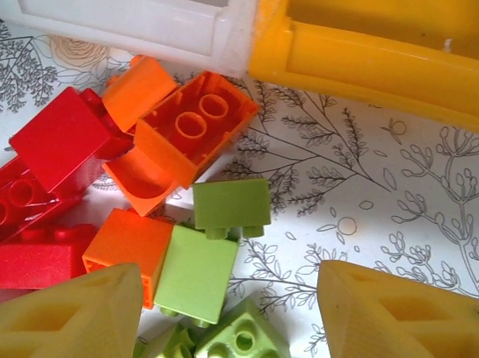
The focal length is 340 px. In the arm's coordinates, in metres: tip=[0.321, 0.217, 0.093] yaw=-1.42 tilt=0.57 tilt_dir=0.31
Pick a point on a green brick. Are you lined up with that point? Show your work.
Green brick: pixel (226, 204)
Where the gripper would land: (243, 241)
Offset right in the picture: about -0.005 m
Offset up in the picture: about 0.018 m
Picture right, in the arm's axes = (cos(yaw), sin(yaw)) = (cos(-1.42), sin(-1.42)) = (0.150, -0.989)
Picture up, in the arm's axes = (-sin(yaw), cos(yaw)) = (0.989, 0.150)
Move = offset right * picture right + offset up * picture up = -0.005 * (0.150, -0.989) + 0.018 * (0.989, 0.150) = (0.017, 0.008) m
Goal = tip + move = (0.321, 0.217) + (0.017, 0.008) = (0.338, 0.225) m
Distance to move = sqrt(0.017^2 + 0.008^2) = 0.019 m
Lined up (within 0.02 m)? 0.019 < 0.02, so yes
